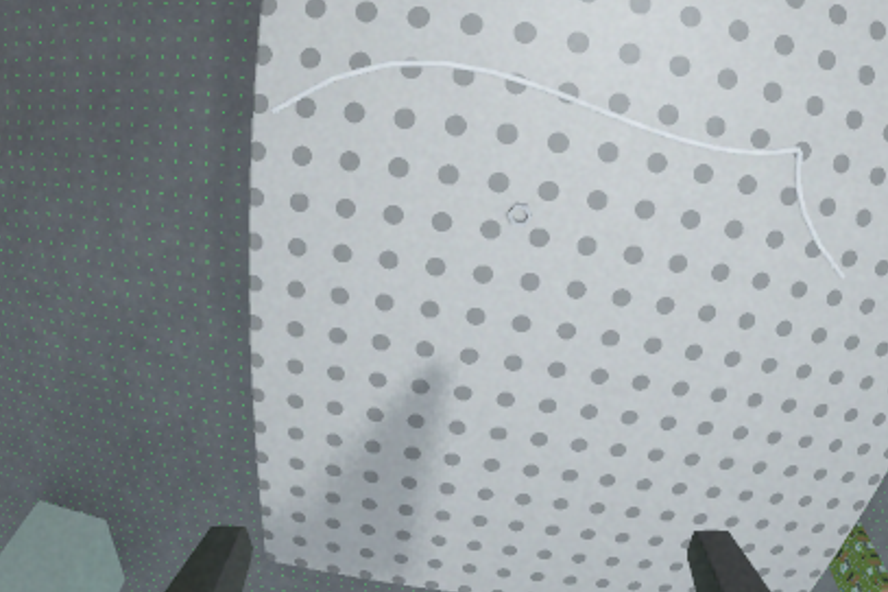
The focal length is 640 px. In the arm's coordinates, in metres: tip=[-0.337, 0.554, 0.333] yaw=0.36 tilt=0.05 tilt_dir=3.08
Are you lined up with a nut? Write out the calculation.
Nut: at (526, 219)
Where the gripper would land: (496, 196)
Error right in the picture ≈ 0.019 m
Error up in the picture ≈ -0.011 m
Picture right, in the arm's axes = (cos(yaw), sin(yaw)) = (cos(0.36), sin(0.36)) = (0.936, 0.352)
Picture up, in the arm's axes = (-sin(yaw), cos(yaw)) = (-0.352, 0.936)
Move = error right × picture right + error up × picture up = 0.019 × (0.936, 0.352) + (-0.011) × (-0.352, 0.936) = (0.022, -0.004) m
Goal = tip + move = (-0.337, 0.554) + (0.022, -0.004) = (-0.315, 0.550) m
Distance to move = √(0.022² + (-0.004)²) = 0.022 m
Lined up (within 0.02 m)? 0.022 ≥ 0.02, so no
